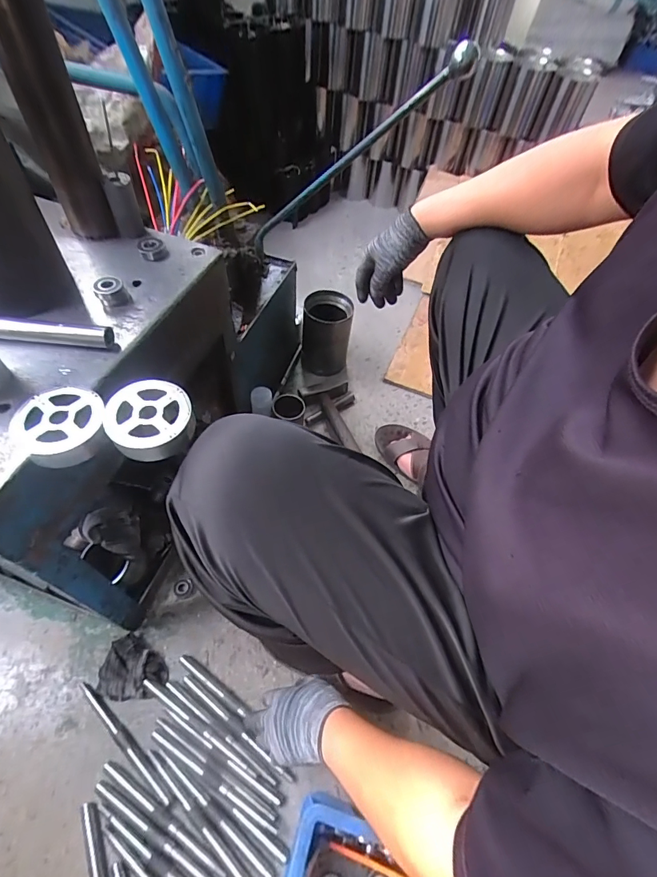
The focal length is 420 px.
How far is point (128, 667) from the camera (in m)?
0.632
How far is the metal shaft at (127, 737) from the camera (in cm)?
62.0
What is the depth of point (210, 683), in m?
0.661
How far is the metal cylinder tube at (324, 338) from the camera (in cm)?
104.3
